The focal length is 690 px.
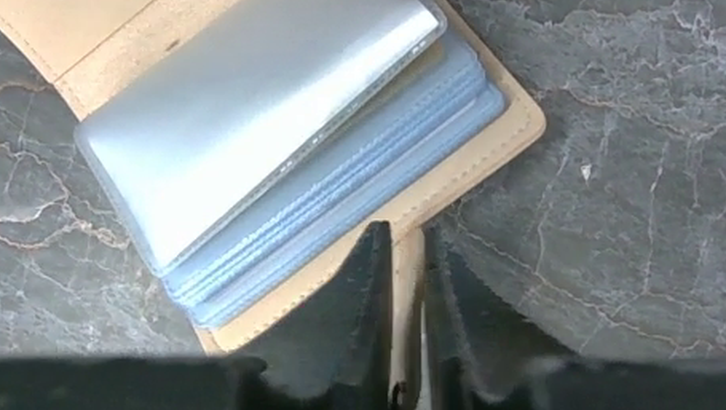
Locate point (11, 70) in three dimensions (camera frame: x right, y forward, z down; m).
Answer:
(-0.103, 0.209, -0.040)

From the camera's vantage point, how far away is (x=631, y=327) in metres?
0.188

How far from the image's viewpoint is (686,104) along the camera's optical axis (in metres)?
0.183

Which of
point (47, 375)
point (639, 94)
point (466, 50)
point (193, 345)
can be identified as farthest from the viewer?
point (193, 345)

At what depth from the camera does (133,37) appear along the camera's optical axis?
0.196 m

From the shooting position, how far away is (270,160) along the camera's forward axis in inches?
6.54

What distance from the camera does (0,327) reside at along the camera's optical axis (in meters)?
0.214

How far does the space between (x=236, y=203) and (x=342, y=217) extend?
2.6cm

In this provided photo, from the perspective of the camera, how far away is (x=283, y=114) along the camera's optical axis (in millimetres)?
165

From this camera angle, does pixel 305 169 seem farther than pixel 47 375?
Yes

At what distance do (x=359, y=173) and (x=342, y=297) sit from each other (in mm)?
70

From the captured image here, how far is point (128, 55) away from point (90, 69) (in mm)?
12

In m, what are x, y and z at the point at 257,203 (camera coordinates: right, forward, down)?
(-0.025, 0.171, -0.001)

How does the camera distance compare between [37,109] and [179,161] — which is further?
[37,109]

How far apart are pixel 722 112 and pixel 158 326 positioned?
17.1 cm

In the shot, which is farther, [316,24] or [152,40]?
[152,40]

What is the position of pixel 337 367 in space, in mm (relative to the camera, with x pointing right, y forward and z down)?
(-3, 82, 19)

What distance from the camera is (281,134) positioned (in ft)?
0.543

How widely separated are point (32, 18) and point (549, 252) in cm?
15.7

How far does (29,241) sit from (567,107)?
16.1 centimetres

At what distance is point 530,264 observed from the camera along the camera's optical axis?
0.191 m

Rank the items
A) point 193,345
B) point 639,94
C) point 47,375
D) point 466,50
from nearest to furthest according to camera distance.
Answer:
point 47,375
point 466,50
point 639,94
point 193,345

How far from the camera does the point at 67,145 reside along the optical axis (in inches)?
8.20
